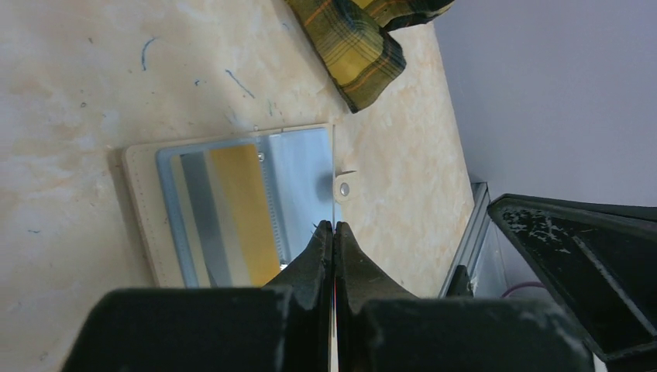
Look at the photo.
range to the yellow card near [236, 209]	19.4 cm.
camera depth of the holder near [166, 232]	16.4 cm.
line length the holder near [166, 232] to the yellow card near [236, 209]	4.1 cm.
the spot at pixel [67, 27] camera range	13.7 cm.
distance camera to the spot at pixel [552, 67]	48.0 cm.
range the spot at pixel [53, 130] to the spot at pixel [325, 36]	16.9 cm.
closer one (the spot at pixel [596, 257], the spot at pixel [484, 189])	The spot at pixel [596, 257].
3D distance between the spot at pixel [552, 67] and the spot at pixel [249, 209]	49.7 cm.
